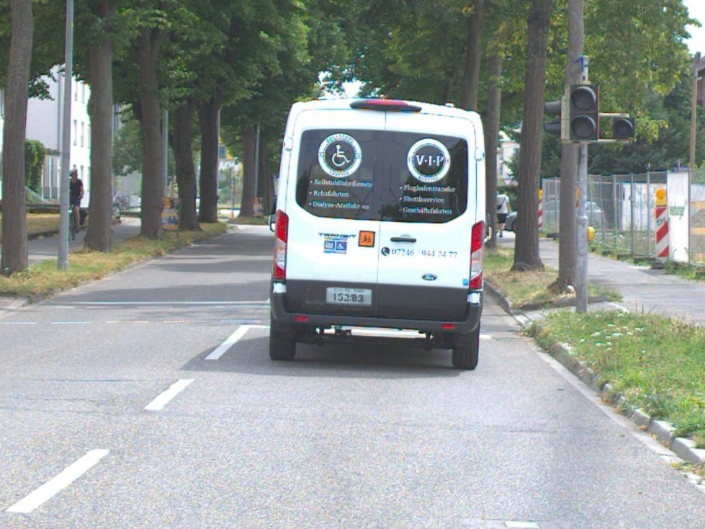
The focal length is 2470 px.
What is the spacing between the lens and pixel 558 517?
12440mm

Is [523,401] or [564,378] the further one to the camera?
[564,378]

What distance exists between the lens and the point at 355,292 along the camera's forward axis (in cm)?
2212

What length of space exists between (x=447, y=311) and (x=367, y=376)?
4.16ft

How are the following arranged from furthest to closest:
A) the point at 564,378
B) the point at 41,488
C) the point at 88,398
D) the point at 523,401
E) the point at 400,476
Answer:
1. the point at 564,378
2. the point at 523,401
3. the point at 88,398
4. the point at 400,476
5. the point at 41,488

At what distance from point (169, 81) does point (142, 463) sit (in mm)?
49414

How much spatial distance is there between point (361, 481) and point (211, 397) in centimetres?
570

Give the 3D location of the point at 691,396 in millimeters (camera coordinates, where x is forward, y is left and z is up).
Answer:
(18284, -2524, -977)

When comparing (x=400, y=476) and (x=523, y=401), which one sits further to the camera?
(x=523, y=401)

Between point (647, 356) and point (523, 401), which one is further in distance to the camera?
point (647, 356)

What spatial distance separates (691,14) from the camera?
44547 millimetres

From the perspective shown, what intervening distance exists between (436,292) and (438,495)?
8.89 m

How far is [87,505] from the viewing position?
12142mm

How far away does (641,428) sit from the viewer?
18.5 m

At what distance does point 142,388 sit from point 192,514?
807cm

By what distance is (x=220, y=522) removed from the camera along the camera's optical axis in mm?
11770

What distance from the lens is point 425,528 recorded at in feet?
38.6

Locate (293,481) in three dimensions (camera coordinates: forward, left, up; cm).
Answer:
(1377, 33, -120)

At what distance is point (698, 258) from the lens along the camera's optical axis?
48.5 meters

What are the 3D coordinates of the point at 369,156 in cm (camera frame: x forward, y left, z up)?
(2221, -15, 97)

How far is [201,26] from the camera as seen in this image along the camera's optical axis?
6355 centimetres

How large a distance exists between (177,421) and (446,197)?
18.5 ft

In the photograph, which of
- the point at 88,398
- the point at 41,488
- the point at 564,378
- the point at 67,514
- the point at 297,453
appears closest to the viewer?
the point at 67,514
